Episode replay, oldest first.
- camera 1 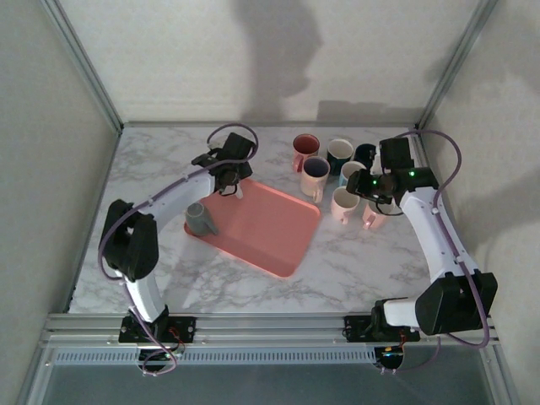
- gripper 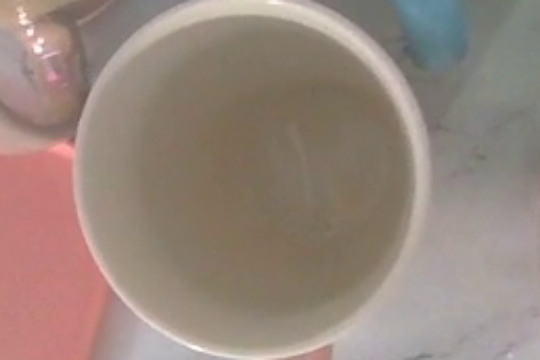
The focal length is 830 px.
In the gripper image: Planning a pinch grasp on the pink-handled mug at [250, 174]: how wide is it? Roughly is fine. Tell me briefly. Somewhere near 8cm.
